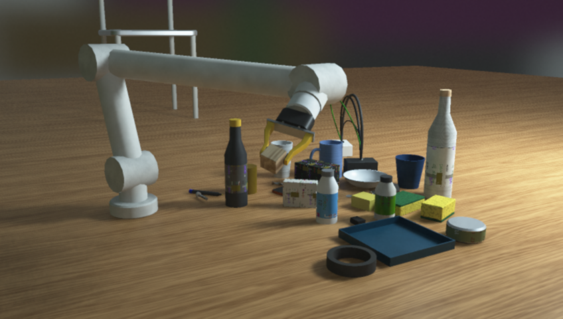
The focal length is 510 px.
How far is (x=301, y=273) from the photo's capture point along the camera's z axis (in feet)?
3.223

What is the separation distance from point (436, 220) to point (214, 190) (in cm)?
62.8

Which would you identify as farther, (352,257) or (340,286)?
(352,257)

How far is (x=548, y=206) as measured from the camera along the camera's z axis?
4.494 feet

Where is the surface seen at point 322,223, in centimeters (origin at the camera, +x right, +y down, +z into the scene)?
(9.9, 15.5, 123.7)

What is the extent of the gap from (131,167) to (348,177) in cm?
65.9

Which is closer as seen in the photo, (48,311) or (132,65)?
(48,311)

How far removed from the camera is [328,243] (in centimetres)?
112.2

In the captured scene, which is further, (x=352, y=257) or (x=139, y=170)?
(x=139, y=170)

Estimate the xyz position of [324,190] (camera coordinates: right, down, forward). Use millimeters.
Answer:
(102, 73, 1215)

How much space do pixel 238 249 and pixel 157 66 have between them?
1.528 feet

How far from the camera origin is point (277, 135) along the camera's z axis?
230.6 cm

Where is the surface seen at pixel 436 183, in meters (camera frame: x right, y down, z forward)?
(0.427, 0.067, 1.406)

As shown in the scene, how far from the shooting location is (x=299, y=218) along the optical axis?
50.18 inches

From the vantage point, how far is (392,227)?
1208 millimetres

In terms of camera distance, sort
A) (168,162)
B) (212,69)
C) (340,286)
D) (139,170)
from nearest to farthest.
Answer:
(340,286), (212,69), (139,170), (168,162)

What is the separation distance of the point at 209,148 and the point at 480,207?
1075 mm

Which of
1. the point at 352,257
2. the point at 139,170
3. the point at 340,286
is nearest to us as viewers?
the point at 340,286

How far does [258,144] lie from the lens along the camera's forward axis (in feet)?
6.932

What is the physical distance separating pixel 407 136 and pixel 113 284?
1644 millimetres

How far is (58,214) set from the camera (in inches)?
50.83

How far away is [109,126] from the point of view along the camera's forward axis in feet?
4.125

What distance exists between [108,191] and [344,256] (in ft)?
2.532
